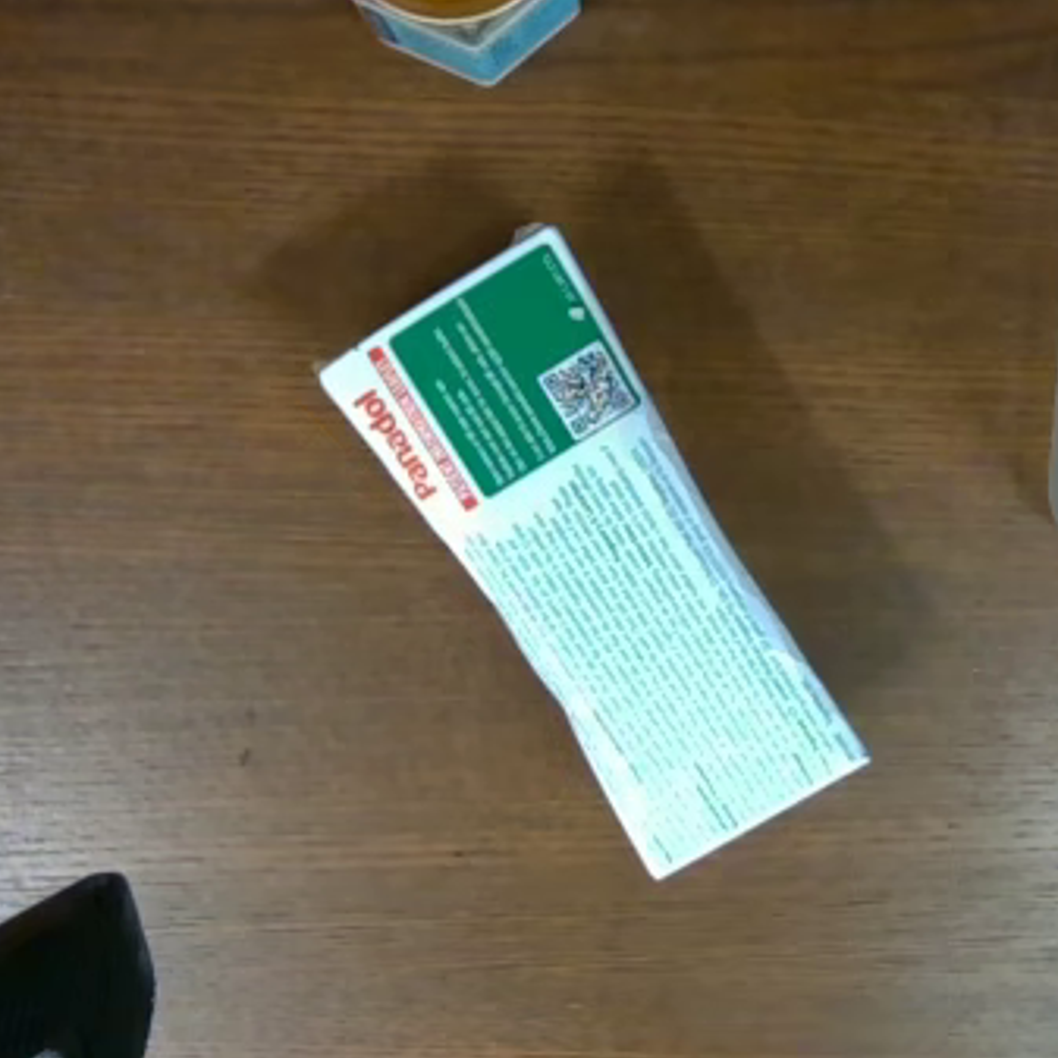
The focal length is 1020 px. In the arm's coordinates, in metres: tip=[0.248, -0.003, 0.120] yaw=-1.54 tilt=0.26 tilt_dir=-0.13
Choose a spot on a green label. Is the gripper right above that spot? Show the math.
Green label: at (510, 362)
Spot straight below the gripper: (623, 636)
Gap right in the image: about -0.020 m
Gap up in the image: about 0.052 m
Image right, in the arm's axes = (cos(yaw), sin(yaw)) = (cos(-1.54), sin(-1.54)) = (0.031, -1.000)
Image up, in the arm's axes = (-sin(yaw), cos(yaw)) = (1.000, 0.031)
Move = gap right * image right + gap up * image up = -0.020 * (0.031, -1.000) + 0.052 * (1.000, 0.031) = (0.051, 0.022) m
New position = tip + move = (0.248, -0.003) + (0.051, 0.022) = (0.299, 0.019) m
Length of the move = sqrt(0.051^2 + 0.022^2) = 0.056 m
Lined up (within 0.02 m)? 0.056 >= 0.02, so no
